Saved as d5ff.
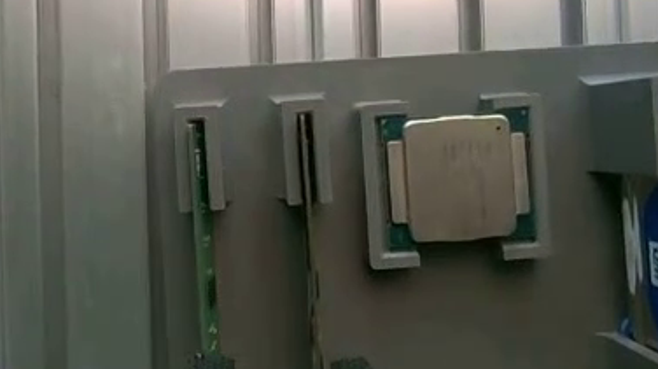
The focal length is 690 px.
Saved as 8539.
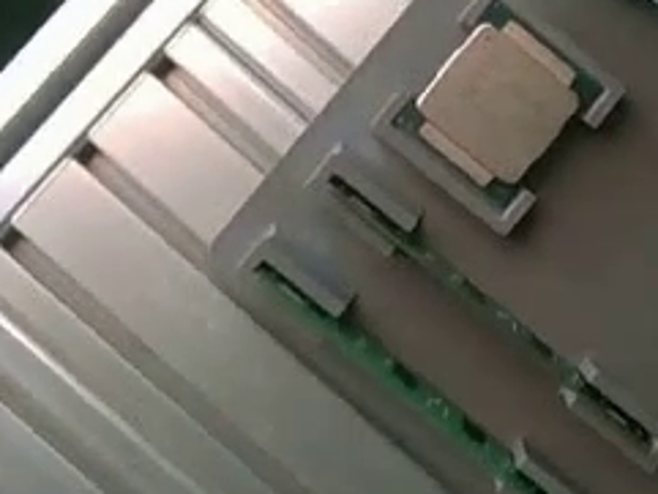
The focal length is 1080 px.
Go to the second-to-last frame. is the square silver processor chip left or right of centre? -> right
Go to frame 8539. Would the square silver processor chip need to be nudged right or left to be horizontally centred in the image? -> left
